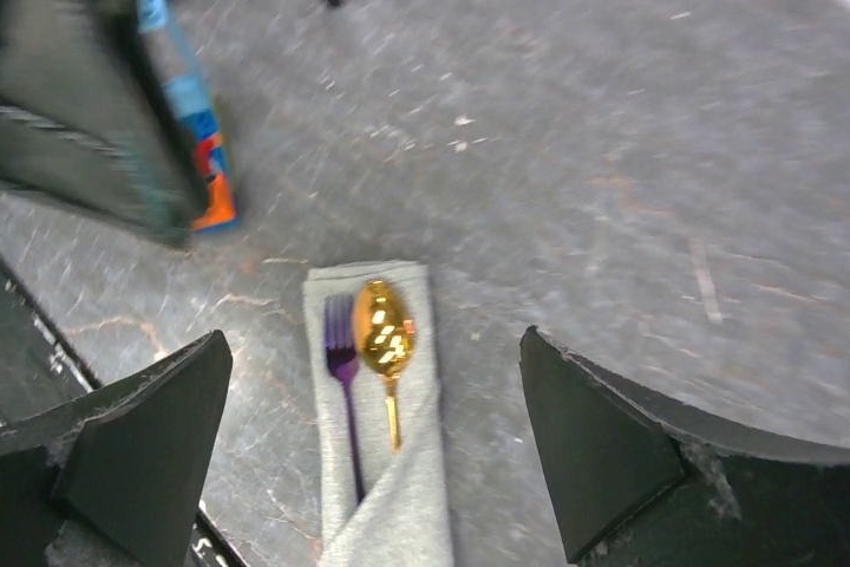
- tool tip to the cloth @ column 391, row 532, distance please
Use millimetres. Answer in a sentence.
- From the fingertips, the distance to the cloth @ column 391, row 532 comes to 228 millimetres.
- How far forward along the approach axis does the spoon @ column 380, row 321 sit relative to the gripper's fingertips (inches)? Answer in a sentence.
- In the gripper's forward direction, the gap from the tips to the spoon @ column 380, row 321 measures 4.9 inches.
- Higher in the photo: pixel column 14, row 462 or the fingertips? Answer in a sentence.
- In the photo, the fingertips appear higher than pixel column 14, row 462.
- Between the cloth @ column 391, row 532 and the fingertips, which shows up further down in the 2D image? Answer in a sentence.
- The cloth @ column 391, row 532 is further down in the 2D image.
